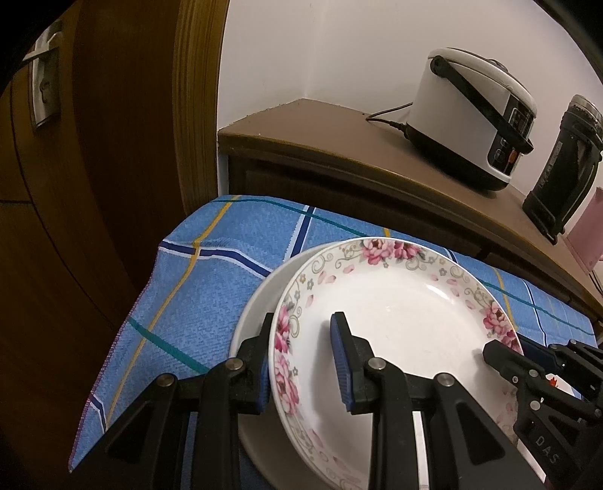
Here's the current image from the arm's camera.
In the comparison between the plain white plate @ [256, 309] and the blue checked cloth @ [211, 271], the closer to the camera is the plain white plate.
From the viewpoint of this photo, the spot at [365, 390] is three inches away.
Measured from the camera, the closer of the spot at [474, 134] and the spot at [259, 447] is the spot at [259, 447].
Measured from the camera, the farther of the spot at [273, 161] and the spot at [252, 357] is the spot at [273, 161].
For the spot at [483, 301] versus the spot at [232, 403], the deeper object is the spot at [483, 301].
